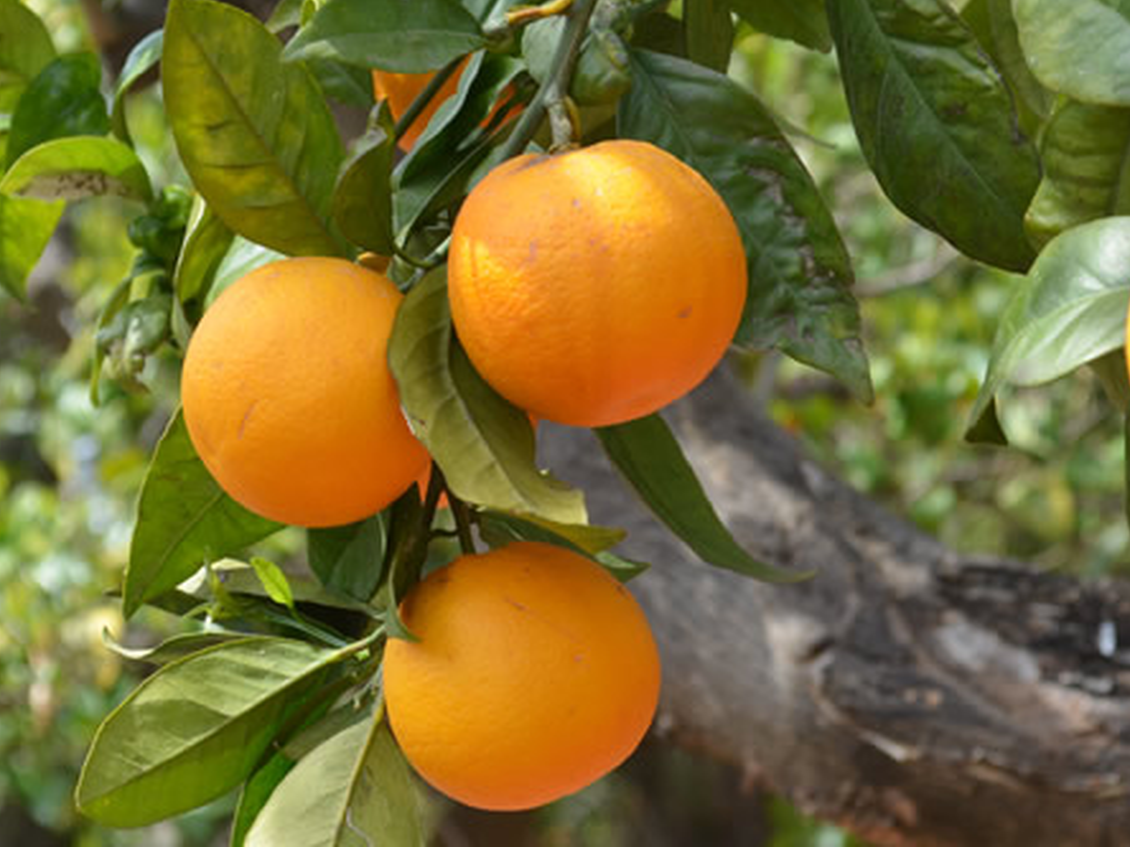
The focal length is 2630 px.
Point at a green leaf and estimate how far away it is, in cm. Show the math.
Position in the image: (759, 212)
Opposite edges: (652, 52), (871, 398)
Size in pixels = √((871 − 652)² + (398 − 52)²) = 409 px
True size ≈ 10.5 cm
Depth = focal length × true size / size in pixels = 2630 × 10.5 / 409 = 67.5 cm
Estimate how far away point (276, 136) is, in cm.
67.0
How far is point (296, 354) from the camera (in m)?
0.629
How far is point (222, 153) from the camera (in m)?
0.663
